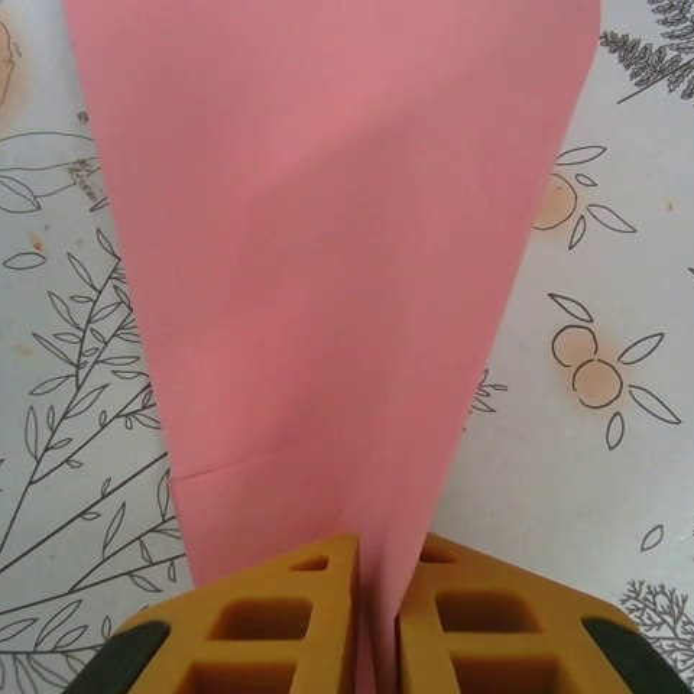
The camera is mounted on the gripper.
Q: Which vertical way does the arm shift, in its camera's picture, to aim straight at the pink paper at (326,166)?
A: up
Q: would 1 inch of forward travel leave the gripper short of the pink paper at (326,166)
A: yep
